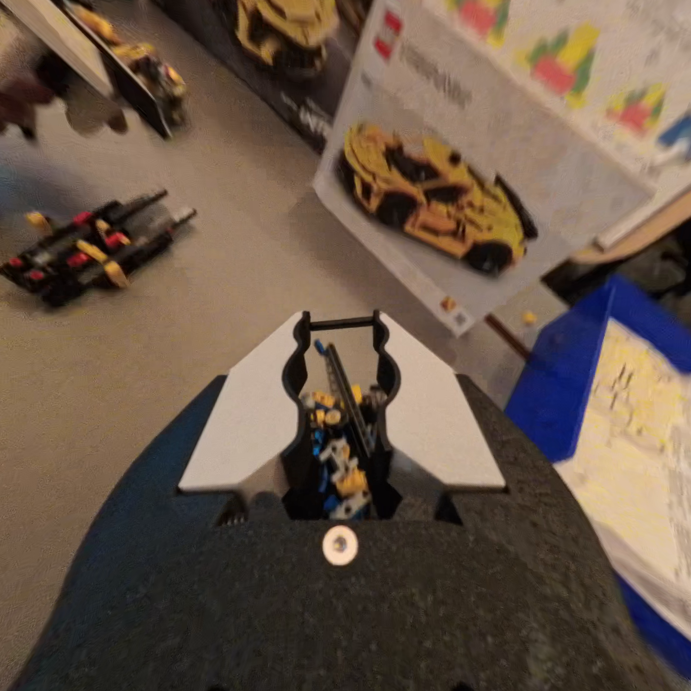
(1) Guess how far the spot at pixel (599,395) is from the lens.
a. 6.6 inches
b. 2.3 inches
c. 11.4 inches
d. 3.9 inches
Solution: c
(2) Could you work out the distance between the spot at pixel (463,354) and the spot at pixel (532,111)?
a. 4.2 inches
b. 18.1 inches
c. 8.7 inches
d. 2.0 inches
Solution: c
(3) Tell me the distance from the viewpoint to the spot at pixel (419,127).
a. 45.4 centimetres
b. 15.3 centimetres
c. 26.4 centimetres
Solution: c
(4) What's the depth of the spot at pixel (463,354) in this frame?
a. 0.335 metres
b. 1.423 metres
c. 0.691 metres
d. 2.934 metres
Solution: a
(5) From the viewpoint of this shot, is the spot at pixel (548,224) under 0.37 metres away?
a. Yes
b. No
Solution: a
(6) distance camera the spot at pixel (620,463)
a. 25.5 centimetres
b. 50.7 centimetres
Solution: a
